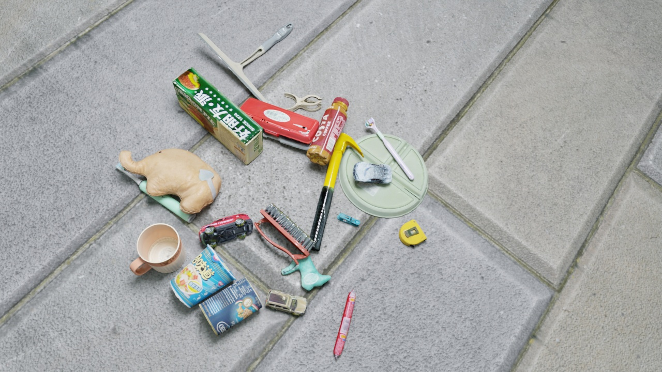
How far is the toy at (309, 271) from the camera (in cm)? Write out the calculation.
Edges: (292, 261), (318, 286)
Physical size across the line of sight ≈ 8.1 cm
Size in pixels = sqrt((318 - 292)^2 + (286 - 261)^2) = 36 px
Focal length ≈ 470 px
Depth = focal length * physical size / size in pixels = 470 * 8.1 / 36 = 105.8 cm
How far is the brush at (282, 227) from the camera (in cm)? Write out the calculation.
Edges: (259, 211), (308, 256)
Physical size across the line of sight ≈ 14.8 cm
Size in pixels = sqrt((308 - 259)^2 + (256 - 211)^2) = 67 px
Depth = focal length * physical size / size in pixels = 470 * 14.8 / 67 = 103.8 cm
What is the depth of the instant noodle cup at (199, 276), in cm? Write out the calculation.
Edges: (177, 297), (222, 261)
Physical size across the line of sight ≈ 12.2 cm
Size in pixels = sqrt((222 - 177)^2 + (297 - 261)^2) = 58 px
Depth = focal length * physical size / size in pixels = 470 * 12.2 / 58 = 98.9 cm
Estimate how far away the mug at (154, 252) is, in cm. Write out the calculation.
Edges: (132, 262), (184, 262)
Physical size across the line of sight ≈ 10.9 cm
Size in pixels = 184 - 132 = 52 px
Depth = focal length * physical size / size in pixels = 470 * 10.9 / 52 = 98.5 cm
